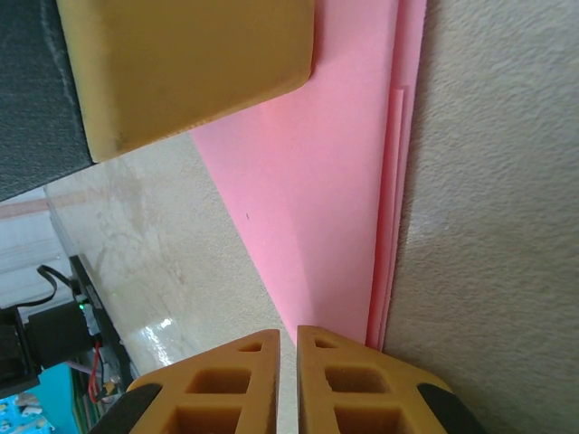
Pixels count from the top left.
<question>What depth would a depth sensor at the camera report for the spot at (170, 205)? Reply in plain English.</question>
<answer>The depth is 0.160 m.</answer>
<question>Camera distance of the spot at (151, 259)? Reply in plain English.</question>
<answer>The spot at (151, 259) sits about 0.204 m away.</answer>
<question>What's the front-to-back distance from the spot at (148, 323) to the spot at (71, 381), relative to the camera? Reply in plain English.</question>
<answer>The spot at (71, 381) sits 0.385 m further back.</answer>
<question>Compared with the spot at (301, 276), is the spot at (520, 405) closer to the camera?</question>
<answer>Yes</answer>
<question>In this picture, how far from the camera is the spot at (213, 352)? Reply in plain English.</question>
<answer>That's 0.077 m.</answer>
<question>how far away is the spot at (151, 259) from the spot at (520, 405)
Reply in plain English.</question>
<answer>That's roughly 0.186 m.</answer>
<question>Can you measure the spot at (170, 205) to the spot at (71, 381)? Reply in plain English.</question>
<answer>The distance is about 0.655 m.</answer>
